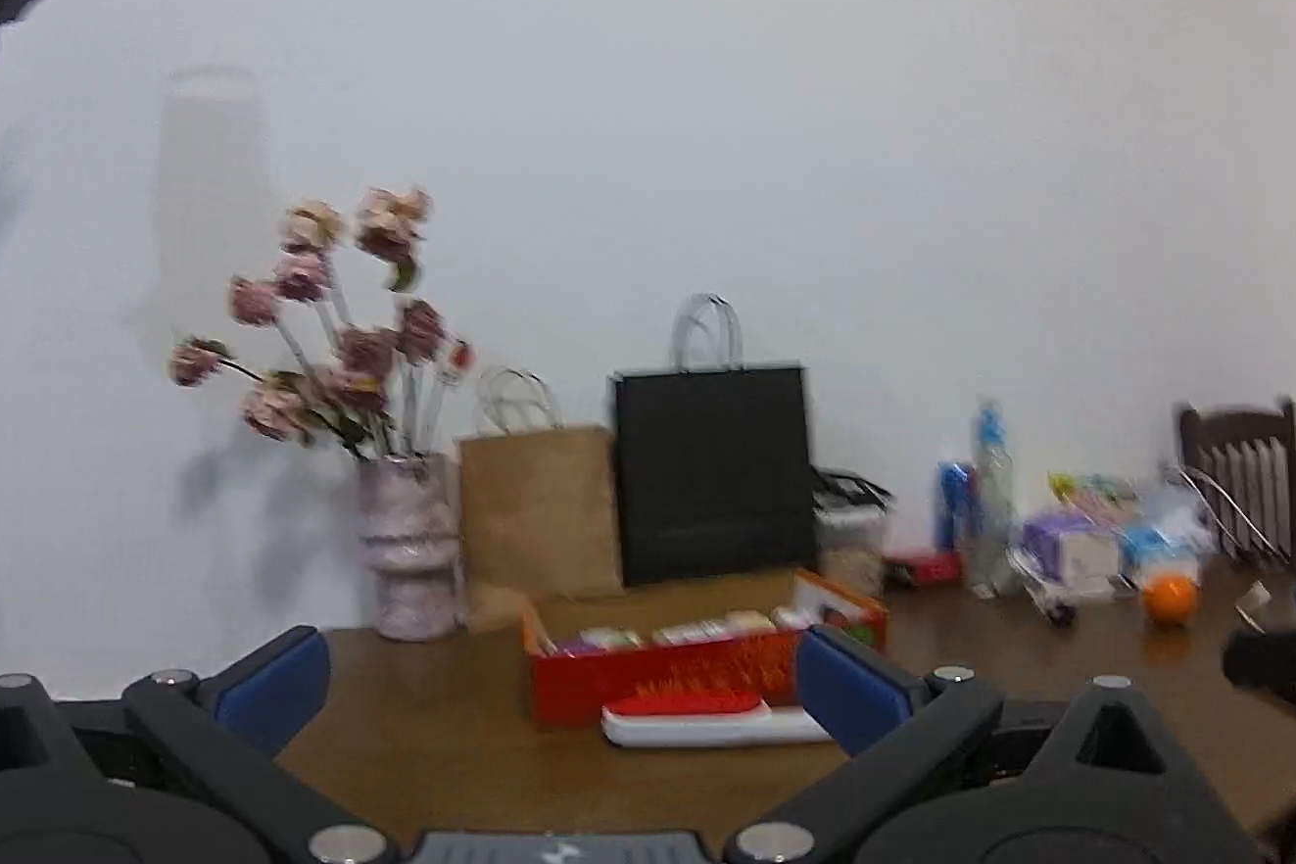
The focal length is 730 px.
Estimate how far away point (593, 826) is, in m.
0.430
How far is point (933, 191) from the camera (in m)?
1.034
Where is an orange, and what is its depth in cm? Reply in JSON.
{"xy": [1169, 596], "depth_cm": 58.3}
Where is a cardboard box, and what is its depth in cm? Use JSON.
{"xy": [570, 689], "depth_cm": 59.8}
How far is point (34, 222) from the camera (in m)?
1.015
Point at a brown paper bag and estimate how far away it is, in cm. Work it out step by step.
Location: (538, 507)
Endpoints: (461, 532), (615, 520)
Span in pixels = √((615 - 461)² + (532 - 520)²) = 154 px
Real span ≈ 20.9 cm
Distance = focal length · real span / span in pixels = 730 · 20.9 / 154 = 99.1 cm
